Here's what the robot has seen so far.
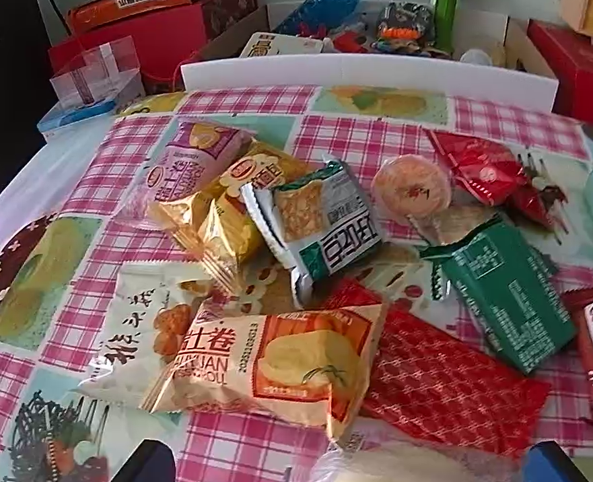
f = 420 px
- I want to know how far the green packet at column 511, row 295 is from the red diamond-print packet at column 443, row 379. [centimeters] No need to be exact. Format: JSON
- {"result_cm": 5}
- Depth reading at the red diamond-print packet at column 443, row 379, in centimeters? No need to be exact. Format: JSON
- {"result_cm": 17}
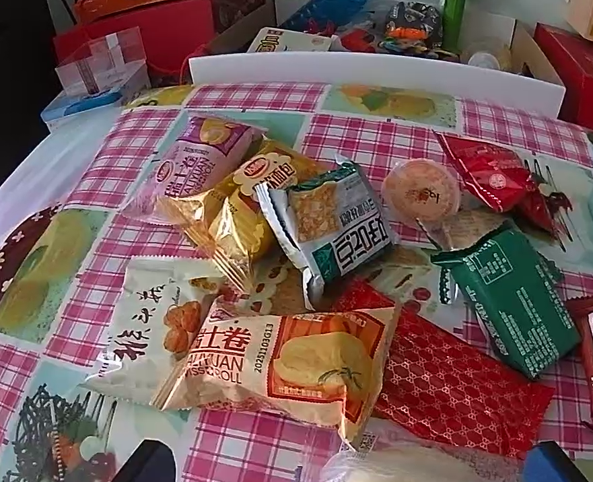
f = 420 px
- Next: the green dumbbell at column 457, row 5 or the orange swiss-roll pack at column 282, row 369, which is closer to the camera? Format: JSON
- {"result": "orange swiss-roll pack"}
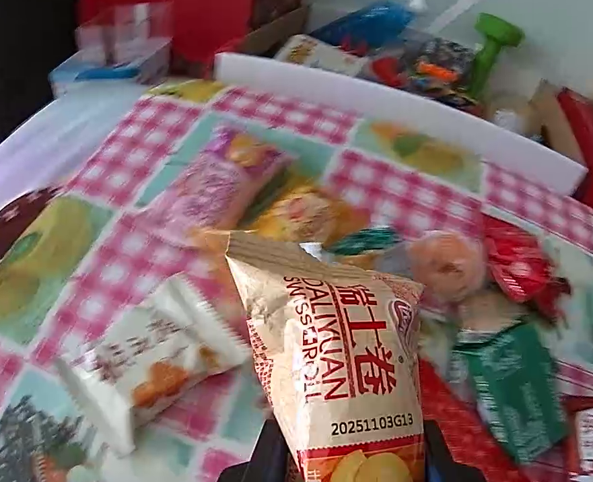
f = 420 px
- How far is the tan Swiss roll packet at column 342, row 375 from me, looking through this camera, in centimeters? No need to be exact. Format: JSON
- {"result_cm": 9}
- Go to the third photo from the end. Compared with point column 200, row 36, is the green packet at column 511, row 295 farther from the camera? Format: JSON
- {"result": false}
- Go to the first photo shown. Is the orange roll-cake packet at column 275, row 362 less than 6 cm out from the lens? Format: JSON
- {"result": false}
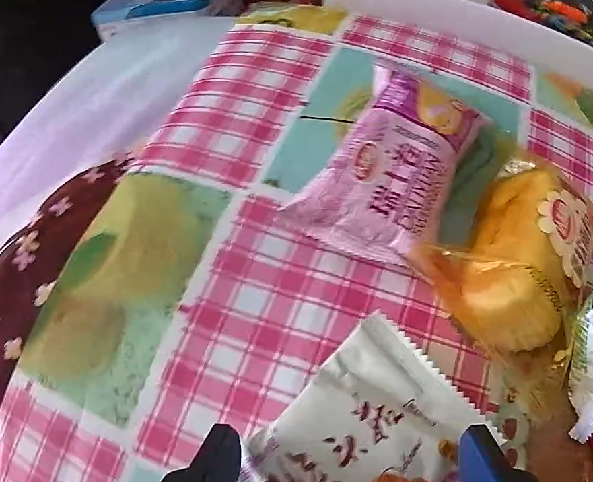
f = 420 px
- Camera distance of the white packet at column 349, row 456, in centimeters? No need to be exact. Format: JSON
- {"result_cm": 11}
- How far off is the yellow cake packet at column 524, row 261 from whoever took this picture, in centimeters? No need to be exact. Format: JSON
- {"result_cm": 11}
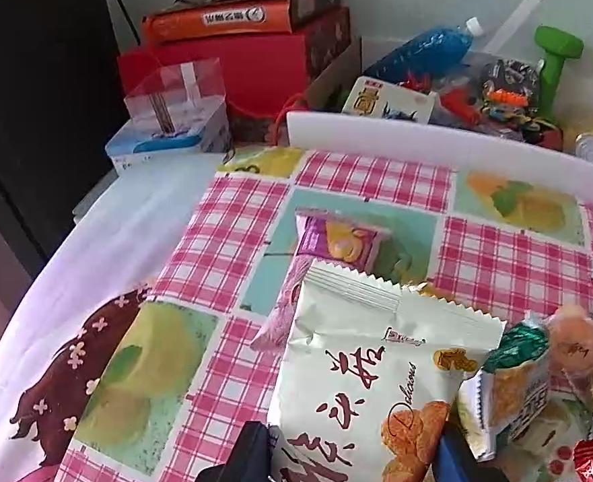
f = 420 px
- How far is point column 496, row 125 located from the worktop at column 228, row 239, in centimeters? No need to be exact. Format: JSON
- {"result_cm": 36}
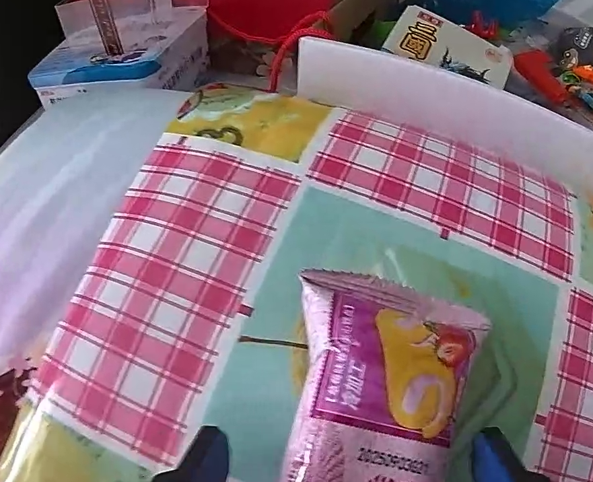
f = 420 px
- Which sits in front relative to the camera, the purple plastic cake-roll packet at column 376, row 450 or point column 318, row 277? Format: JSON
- {"result": "purple plastic cake-roll packet at column 376, row 450"}
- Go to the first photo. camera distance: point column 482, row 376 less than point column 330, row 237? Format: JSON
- {"result": true}
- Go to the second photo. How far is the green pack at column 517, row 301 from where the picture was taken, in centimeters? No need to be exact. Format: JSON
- {"result_cm": 18}
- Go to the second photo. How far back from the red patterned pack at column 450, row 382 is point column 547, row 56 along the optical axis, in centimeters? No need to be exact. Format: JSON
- {"result_cm": 31}
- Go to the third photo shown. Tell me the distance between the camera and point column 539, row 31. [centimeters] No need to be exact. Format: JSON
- {"result_cm": 52}
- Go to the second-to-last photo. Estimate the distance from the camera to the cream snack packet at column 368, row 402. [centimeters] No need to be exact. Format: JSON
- {"result_cm": 11}
